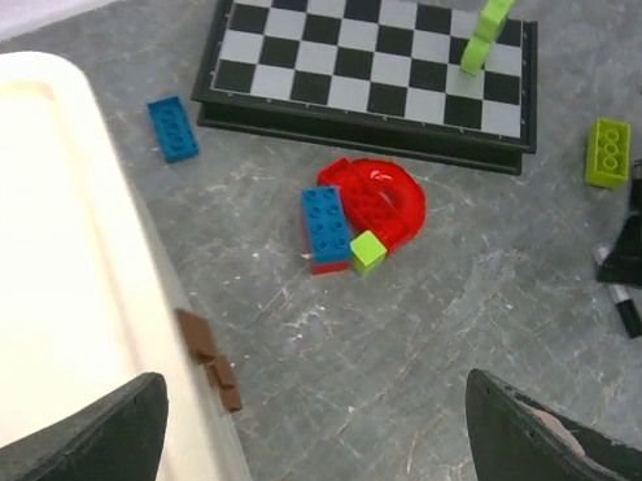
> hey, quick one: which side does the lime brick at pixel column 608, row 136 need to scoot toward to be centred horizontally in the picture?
left
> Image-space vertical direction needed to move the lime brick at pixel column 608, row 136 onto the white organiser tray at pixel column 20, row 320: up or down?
down
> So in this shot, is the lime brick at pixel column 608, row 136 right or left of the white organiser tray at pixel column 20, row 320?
right
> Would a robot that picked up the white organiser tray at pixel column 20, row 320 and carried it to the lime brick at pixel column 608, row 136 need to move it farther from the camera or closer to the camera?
farther
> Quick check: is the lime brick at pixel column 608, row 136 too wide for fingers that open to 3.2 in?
nope
